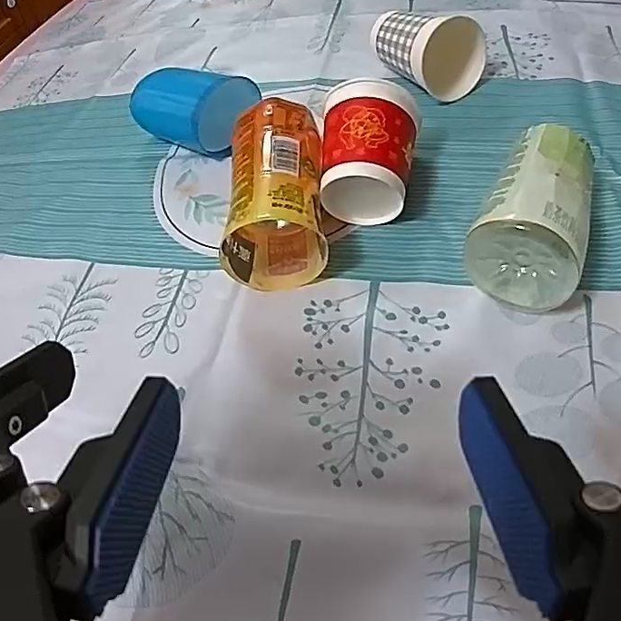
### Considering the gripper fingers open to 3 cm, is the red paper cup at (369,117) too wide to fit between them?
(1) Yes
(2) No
1

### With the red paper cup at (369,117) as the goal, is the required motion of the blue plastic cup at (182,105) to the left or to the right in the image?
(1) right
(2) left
1

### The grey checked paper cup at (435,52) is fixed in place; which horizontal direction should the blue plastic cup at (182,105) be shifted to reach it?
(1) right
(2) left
1

